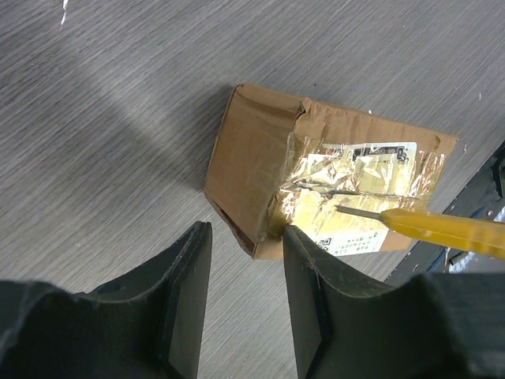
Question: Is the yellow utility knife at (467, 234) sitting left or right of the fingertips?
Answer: Right.

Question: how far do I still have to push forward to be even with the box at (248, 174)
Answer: Around 2.8 cm to go.

